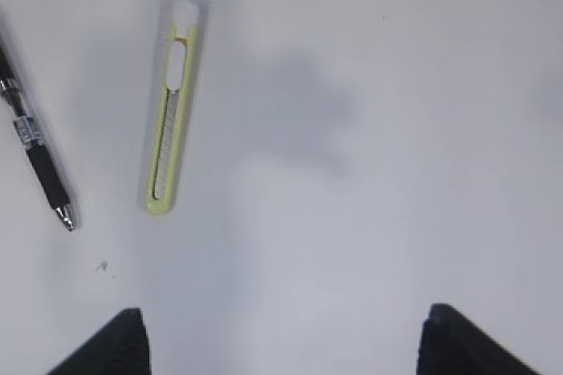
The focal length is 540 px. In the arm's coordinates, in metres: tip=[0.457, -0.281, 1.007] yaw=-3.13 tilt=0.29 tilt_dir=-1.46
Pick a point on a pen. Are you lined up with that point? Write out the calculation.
Pen: pixel (30, 134)
Going straight down, the gripper lands at: (285, 203)
Gap right in the image ≈ -0.150 m
Gap up in the image ≈ 0.043 m
Image right, in the arm's axes = (cos(yaw), sin(yaw)) = (cos(-3.13), sin(-3.13)) = (-1.000, -0.012)
Image up, in the arm's axes = (-sin(yaw), cos(yaw)) = (0.012, -1.000)
Move = gap right × image right + gap up × image up = -0.150 × (-1.000, -0.012) + 0.043 × (0.012, -1.000) = (0.151, -0.041) m
Goal = tip + move = (0.457, -0.281) + (0.151, -0.041) = (0.608, -0.322) m
Distance to move = √(0.151² + (-0.041)²) = 0.156 m
Lined up (within 0.02 m)? 0.156 ≥ 0.02, so no
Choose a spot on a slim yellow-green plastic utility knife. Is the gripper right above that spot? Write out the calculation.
Slim yellow-green plastic utility knife: pixel (179, 54)
Going straight down, the gripper lands at: (285, 203)
Gap right in the image ≈ -0.061 m
Gap up in the image ≈ 0.089 m
Image right, in the arm's axes = (cos(yaw), sin(yaw)) = (cos(-3.13), sin(-3.13)) = (-1.000, -0.012)
Image up, in the arm's axes = (-sin(yaw), cos(yaw)) = (0.012, -1.000)
Move = gap right × image right + gap up × image up = -0.061 × (-1.000, -0.012) + 0.089 × (0.012, -1.000) = (0.062, -0.088) m
Goal = tip + move = (0.457, -0.281) + (0.062, -0.088) = (0.519, -0.369) m
Distance to move = √(0.062² + (-0.088)²) = 0.108 m
Lined up (within 0.02 m)? 0.108 ≥ 0.02, so no
